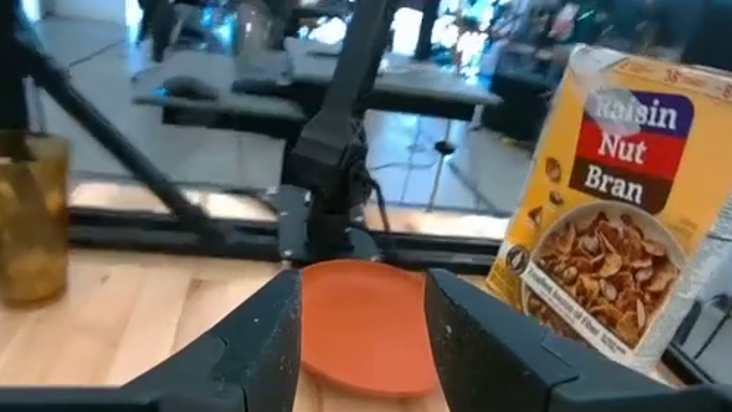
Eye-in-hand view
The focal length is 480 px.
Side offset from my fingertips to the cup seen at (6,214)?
29.5 cm to the left to line up with the cup seen at (6,214).

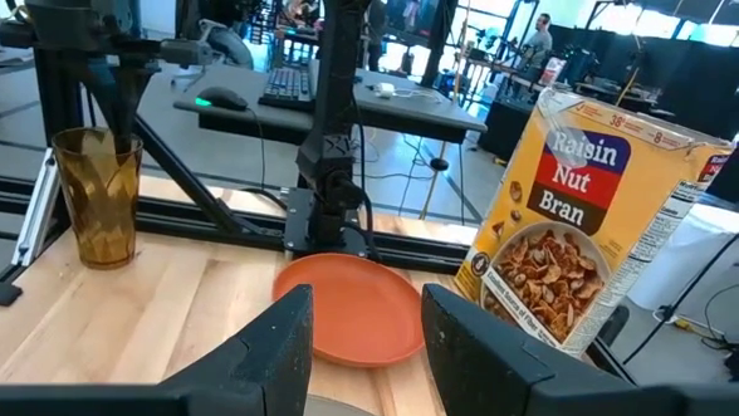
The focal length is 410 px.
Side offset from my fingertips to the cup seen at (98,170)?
27.1 cm to the left to line up with the cup seen at (98,170).

